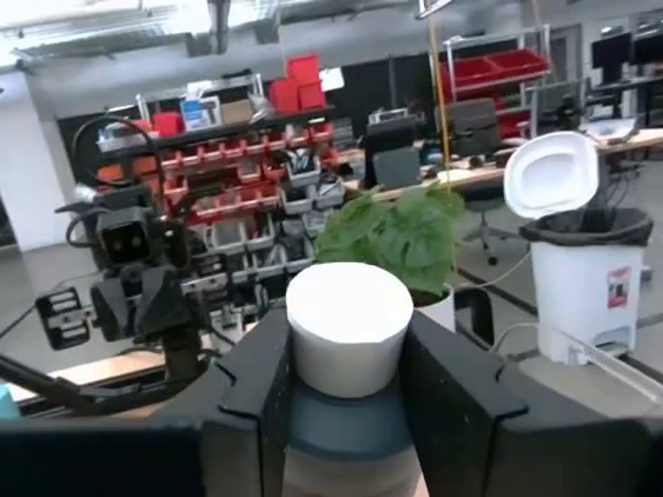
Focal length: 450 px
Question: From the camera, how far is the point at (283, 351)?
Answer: 8.0cm

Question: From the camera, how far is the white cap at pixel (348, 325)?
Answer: 9.0cm

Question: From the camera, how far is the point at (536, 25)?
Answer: 469.9cm

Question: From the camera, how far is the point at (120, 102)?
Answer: 454.6cm

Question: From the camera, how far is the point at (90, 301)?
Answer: 40.8cm

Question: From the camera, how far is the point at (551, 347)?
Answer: 201.2cm

